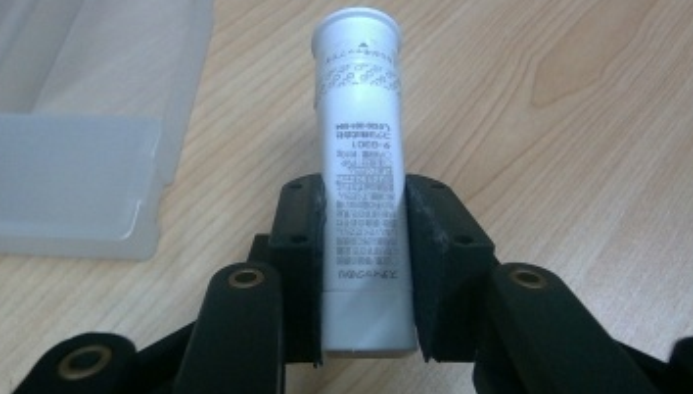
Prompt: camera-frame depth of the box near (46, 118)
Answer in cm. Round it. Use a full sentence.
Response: In camera coordinates, the box near (46, 118) has a depth of 14cm.

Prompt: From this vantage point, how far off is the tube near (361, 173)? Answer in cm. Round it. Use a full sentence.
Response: The distance from the camera to the tube near (361, 173) is 10cm.

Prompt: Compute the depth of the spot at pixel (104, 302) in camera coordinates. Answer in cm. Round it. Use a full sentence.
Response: The spot at pixel (104, 302) appears at a camera distance of 13cm.

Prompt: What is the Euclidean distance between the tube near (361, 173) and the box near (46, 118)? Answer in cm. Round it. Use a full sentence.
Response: Between the tube near (361, 173) and the box near (46, 118), the distance is 11cm.

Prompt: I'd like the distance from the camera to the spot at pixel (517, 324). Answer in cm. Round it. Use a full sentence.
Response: The distance between the lens and the spot at pixel (517, 324) is 6cm.

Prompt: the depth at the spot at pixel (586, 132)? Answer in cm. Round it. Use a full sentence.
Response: The range from the camera to the spot at pixel (586, 132) is 17cm.

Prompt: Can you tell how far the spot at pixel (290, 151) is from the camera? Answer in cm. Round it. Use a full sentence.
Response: Seen from the camera, the spot at pixel (290, 151) lies at a depth of 16cm.

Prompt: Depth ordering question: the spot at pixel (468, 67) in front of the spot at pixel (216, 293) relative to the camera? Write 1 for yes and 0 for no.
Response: 0

